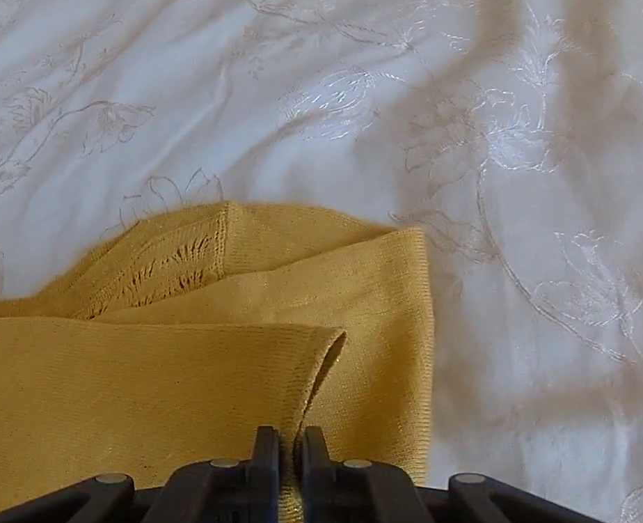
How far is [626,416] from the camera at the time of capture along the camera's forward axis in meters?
0.160

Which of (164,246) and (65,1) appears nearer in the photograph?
(164,246)

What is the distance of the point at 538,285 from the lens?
195 millimetres

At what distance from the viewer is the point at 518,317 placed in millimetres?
190

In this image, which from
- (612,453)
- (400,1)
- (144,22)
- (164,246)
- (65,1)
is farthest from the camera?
(65,1)

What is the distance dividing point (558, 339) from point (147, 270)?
0.586 ft

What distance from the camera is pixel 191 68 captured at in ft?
0.966

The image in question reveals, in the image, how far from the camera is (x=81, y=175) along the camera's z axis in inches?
10.75

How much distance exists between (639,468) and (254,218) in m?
0.189

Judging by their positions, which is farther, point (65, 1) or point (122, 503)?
point (65, 1)

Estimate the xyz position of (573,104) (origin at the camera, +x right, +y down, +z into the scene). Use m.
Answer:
(0.132, -0.085, 0.241)

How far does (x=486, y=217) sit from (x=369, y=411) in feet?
0.315

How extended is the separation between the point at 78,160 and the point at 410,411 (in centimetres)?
23.3

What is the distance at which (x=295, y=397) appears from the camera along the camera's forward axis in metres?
0.154

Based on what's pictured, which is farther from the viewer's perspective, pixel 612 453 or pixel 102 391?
pixel 102 391

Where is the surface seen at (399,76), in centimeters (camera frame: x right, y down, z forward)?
(4.3, -10.1, 26.8)

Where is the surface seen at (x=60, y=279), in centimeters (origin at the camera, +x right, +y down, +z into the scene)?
(-13.3, 0.7, 24.1)

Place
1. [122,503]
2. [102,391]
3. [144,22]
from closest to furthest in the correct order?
[122,503], [102,391], [144,22]

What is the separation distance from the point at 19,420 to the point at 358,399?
0.501 feet

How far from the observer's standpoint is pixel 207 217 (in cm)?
23.5

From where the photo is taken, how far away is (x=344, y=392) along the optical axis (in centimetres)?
18.6

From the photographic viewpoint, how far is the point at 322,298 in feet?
0.671

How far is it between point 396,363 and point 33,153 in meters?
0.263
